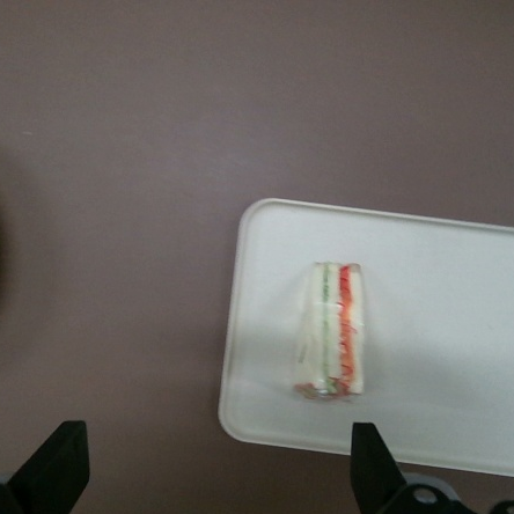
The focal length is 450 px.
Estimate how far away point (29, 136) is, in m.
0.48
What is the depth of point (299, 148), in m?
0.47
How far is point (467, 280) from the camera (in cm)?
47.0
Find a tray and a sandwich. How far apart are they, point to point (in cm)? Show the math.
Tray: pixel (485, 336), depth ≈ 47.4 cm
Sandwich: pixel (331, 329), depth ≈ 44.7 cm
Difference across the image ≈ 16.9 cm
Depth difference = 47.4 − 44.7 = 2.7 cm
Straight-line distance = √(difference across the image² + depth difference²) = √(16.9² + 2.7²) = 17.1 cm
